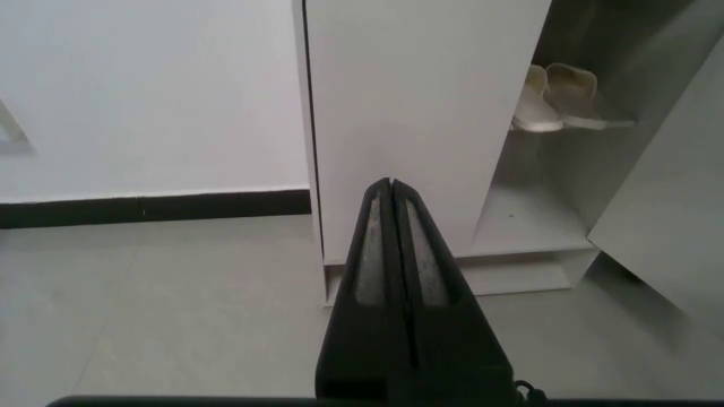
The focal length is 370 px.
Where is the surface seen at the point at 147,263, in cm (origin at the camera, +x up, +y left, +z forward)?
(-10.8, 42.5, 73.5)

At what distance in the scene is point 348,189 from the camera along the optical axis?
1.534ft

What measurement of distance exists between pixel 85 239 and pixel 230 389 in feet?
1.562

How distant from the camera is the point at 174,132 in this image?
0.685 meters

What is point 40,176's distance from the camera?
0.720 metres

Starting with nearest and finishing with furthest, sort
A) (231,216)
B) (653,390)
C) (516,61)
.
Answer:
(516,61) < (653,390) < (231,216)

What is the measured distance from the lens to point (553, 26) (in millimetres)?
624

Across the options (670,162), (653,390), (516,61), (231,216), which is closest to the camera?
(516,61)

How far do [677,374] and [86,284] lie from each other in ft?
3.496

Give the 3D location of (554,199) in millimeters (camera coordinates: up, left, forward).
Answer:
(19, -366, 701)

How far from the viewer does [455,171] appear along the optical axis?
474mm

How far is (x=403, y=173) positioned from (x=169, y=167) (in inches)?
20.20

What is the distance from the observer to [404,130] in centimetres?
42.1

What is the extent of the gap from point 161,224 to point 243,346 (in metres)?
0.355

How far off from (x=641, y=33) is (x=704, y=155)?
0.646 feet

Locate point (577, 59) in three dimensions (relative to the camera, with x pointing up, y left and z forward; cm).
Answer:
(26.7, -38.4, 65.5)

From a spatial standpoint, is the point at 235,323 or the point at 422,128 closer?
the point at 422,128

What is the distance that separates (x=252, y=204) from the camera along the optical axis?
0.801 meters

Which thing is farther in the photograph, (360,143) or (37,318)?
(37,318)

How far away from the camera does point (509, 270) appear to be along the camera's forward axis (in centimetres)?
72.6

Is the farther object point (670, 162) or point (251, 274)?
point (251, 274)

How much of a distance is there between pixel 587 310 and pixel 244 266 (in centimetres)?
66.2

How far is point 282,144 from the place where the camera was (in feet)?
2.371
